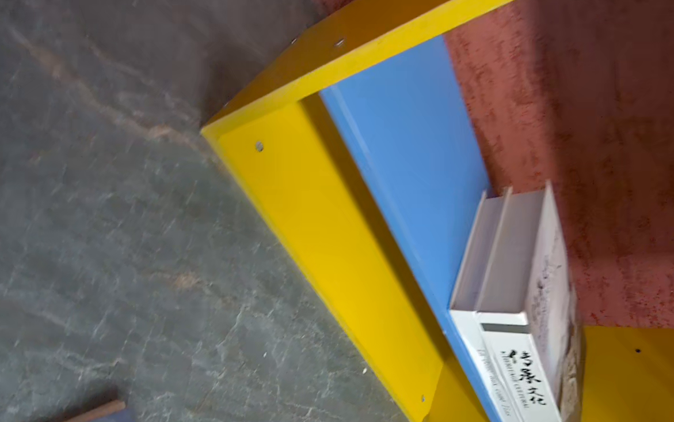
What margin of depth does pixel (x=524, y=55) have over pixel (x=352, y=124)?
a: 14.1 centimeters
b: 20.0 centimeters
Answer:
b
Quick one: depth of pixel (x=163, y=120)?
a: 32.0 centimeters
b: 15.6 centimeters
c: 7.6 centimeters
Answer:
a
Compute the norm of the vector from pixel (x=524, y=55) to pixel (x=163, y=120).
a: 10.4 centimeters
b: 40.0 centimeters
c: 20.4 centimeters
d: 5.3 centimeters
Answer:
b
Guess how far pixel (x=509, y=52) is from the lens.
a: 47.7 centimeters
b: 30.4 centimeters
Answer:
a
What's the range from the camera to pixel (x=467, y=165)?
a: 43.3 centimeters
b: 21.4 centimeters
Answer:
a
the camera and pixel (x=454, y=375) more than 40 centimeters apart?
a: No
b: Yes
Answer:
b
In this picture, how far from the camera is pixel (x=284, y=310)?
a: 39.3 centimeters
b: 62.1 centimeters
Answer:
a
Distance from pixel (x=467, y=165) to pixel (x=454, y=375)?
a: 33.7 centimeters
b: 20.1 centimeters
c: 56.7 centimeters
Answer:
a
